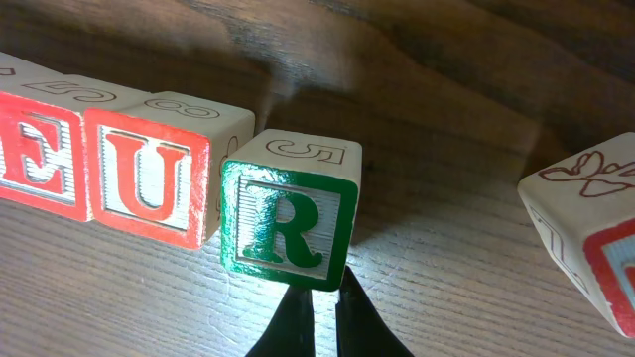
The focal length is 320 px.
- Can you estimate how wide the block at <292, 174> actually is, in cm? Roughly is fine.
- Close to 3 cm.
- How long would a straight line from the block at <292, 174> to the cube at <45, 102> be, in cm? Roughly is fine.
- Around 6 cm.
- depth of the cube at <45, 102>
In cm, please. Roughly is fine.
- I'd estimate 7 cm.
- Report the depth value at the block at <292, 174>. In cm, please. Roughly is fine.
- The depth is 7 cm.
